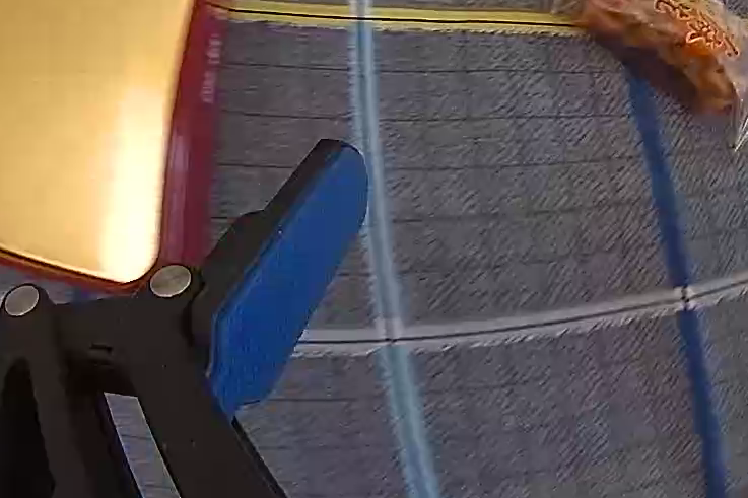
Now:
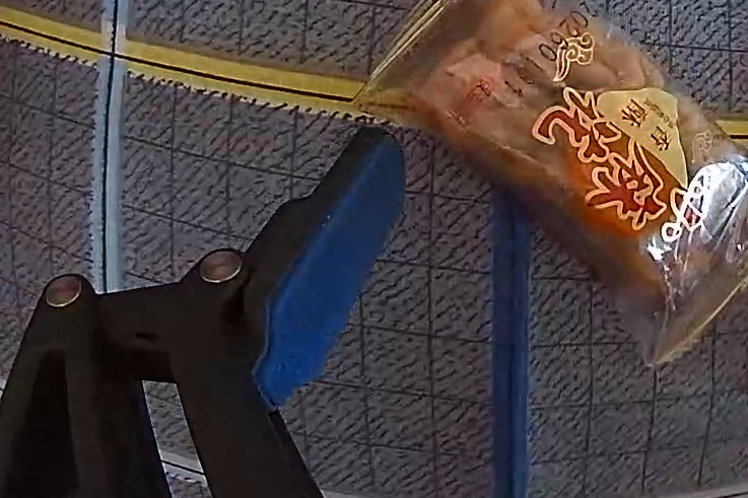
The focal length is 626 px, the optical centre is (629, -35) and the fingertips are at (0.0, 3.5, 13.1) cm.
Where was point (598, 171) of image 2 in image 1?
[688, 23]
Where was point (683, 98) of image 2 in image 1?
out of view
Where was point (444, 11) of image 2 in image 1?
out of view
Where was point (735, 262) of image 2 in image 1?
out of view
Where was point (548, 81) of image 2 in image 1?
out of view
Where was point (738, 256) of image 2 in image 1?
out of view
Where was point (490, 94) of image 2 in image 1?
out of view
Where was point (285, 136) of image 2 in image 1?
[501, 48]
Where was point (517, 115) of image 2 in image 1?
[642, 3]
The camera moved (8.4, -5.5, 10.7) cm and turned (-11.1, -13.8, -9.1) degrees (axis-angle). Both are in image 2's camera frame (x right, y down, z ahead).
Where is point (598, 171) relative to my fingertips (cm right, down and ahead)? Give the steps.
Same point in image 1: (688, 23)
Lens distortion: small
Corrected for the turn = (688, 23) rotated by (11.1, 13.8, 9.1) degrees = (846, -77)
Shift in x = 846 - 598 = 248 px
Pixels from centre = 846 - 629 = 217 px
Depth = (focal length × move right - pixels from centre × move ahead) / shift = (626 × 8.4 - 217 × 10.7) / 248 = (5258.4 - 2321.9) / 248 = 2936.5 / 248 = 11.8 cm
Right of the camera ≈ -0.6 cm
Down from the camera ≈ 4.1 cm
Offset = (right, down, depth) - fingertips = (-0.6, 4.1, 11.8) - (0.0, 3.5, 13.1) = (-0.6, 0.6, -1.3) cm
Between the fingers? yes
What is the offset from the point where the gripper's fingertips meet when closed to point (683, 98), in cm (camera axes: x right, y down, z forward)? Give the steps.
Same point in image 1: out of view, so can't triangulate
Estimated depth ≈ 13.3 cm
Right of the camera = (x - centre x) × depth / focal length = (683 - 629) × 13.3 / 626 = 1.1 cm
Down from the camera = (y - centre y) × depth / focal length = (98 - (-35)) × 13.3 / 626 = 2.8 cm
Offset = (right, down, depth) - fingertips = (1.1, 2.8, 13.3) - (0.0, 3.5, 13.1) = (1.1, -0.7, 0.2) cm
Between the fingers? yes
